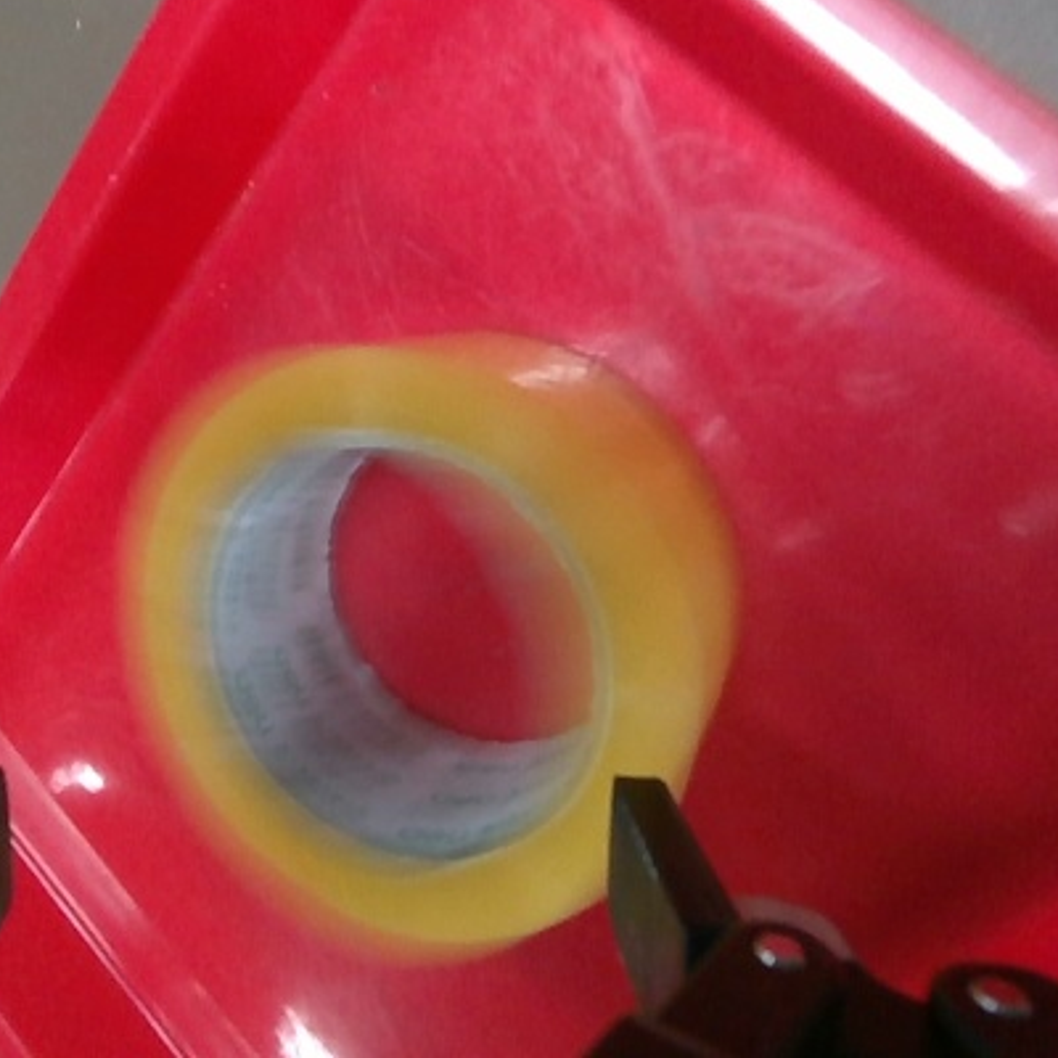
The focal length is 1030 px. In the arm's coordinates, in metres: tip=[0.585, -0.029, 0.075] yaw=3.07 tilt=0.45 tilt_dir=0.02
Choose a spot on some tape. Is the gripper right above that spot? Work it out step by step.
Tape: pixel (429, 834)
Where the gripper would land: (478, 644)
Gap right in the picture ≈ 0.005 m (as if seen from straight overhead; perspective puts the point's pixel left of the landing spot)
Gap up in the picture ≈ -0.024 m
Picture right, in the arm's axes = (cos(yaw), sin(yaw)) = (cos(3.07), sin(3.07)) = (-0.997, 0.072)
Picture up, in the arm's axes = (-sin(yaw), cos(yaw)) = (-0.072, -0.997)
Move = gap right × picture right + gap up × picture up = 0.005 × (-0.997, 0.072) + (-0.024) × (-0.072, -0.997) = (-0.003, 0.024) m
New position = tip + move = (0.585, -0.029) + (-0.003, 0.024) = (0.582, -0.005) m
Distance to move = √((-0.003)² + 0.024²) = 0.024 m
Lined up (within 0.02 m)? 0.024 ≥ 0.02, so no
